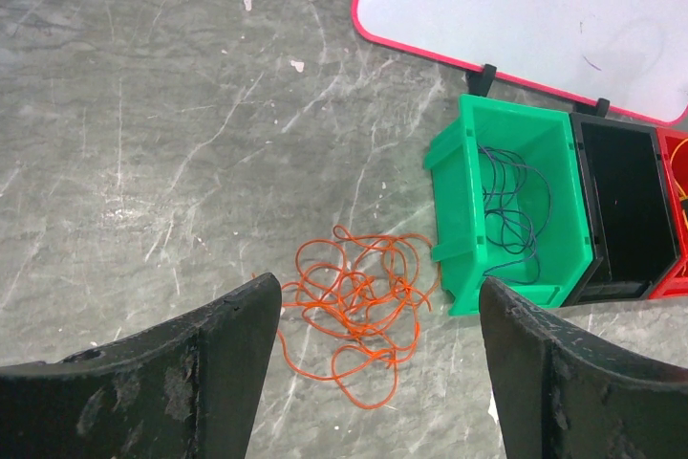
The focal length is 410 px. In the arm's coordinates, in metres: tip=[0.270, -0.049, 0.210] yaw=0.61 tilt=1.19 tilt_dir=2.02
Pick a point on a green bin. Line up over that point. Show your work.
Green bin: pixel (524, 129)
Where the gripper would land: (292, 315)
Error right in the image ≈ 0.192 m
Error up in the image ≈ 0.177 m
Image right, in the arm's axes = (cos(yaw), sin(yaw)) = (cos(0.61), sin(0.61)) = (0.820, 0.573)
Image up, in the arm's axes = (-sin(yaw), cos(yaw)) = (-0.573, 0.820)
Move = error right × image right + error up × image up = 0.192 × (0.820, 0.573) + 0.177 × (-0.573, 0.820) = (0.056, 0.255) m
New position = tip + move = (0.270, -0.049) + (0.056, 0.255) = (0.326, 0.206) m
Length of the move = √(0.056² + 0.255²) = 0.261 m
Lined up already (within 0.02 m)? 0.261 ≥ 0.02, so no
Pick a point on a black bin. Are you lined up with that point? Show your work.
Black bin: pixel (631, 222)
Where the gripper would land: (292, 315)
Error right in the image ≈ 0.349 m
Error up in the image ≈ 0.111 m
Image right, in the arm's axes = (cos(yaw), sin(yaw)) = (cos(0.61), sin(0.61)) = (0.820, 0.573)
Image up, in the arm's axes = (-sin(yaw), cos(yaw)) = (-0.573, 0.820)
Move = error right × image right + error up × image up = 0.349 × (0.820, 0.573) + 0.111 × (-0.573, 0.820) = (0.223, 0.291) m
New position = tip + move = (0.270, -0.049) + (0.223, 0.291) = (0.493, 0.242) m
Length of the move = √(0.223² + 0.291²) = 0.367 m
Lined up (within 0.02 m)? 0.367 ≥ 0.02, so no
